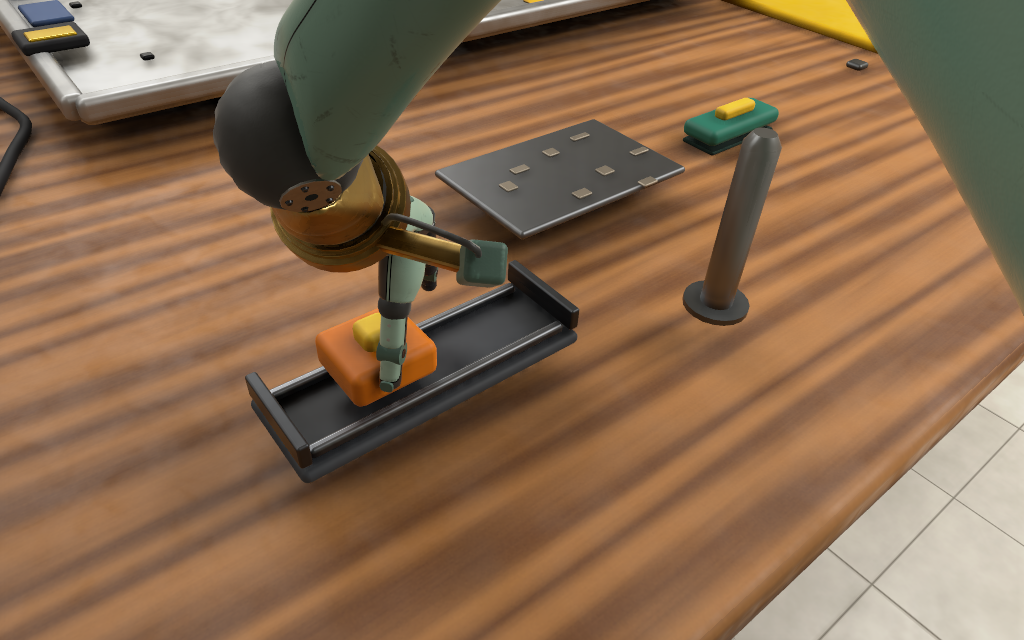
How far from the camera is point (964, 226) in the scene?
0.748 m

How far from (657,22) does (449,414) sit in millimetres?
947

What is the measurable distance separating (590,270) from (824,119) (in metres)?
0.490

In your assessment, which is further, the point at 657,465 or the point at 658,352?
the point at 658,352

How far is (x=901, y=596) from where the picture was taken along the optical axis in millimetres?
1229

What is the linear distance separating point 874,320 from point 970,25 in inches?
24.34

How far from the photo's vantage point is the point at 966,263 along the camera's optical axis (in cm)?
69.6

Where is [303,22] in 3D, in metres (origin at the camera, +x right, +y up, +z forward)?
(-0.064, 0.091, 0.219)

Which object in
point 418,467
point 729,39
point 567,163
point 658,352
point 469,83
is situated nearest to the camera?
point 418,467

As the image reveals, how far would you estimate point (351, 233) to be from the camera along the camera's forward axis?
31.4cm

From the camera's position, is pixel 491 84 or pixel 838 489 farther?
pixel 491 84

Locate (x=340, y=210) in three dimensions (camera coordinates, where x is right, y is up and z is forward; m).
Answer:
(-0.070, 0.045, 0.290)

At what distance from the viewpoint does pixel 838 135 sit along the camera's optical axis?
0.903m

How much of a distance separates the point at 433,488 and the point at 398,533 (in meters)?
0.039

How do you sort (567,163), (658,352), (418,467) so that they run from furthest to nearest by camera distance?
(567,163)
(658,352)
(418,467)

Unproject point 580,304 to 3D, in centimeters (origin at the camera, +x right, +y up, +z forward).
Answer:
(6.0, 1.3, 62.0)

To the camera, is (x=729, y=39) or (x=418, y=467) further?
(x=729, y=39)

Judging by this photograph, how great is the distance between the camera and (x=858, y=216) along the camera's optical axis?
75.4cm

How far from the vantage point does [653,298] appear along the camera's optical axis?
0.631 m

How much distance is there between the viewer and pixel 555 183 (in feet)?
2.286

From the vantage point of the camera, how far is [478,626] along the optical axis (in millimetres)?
398

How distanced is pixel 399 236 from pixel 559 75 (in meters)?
0.761

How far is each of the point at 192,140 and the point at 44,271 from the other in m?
0.258
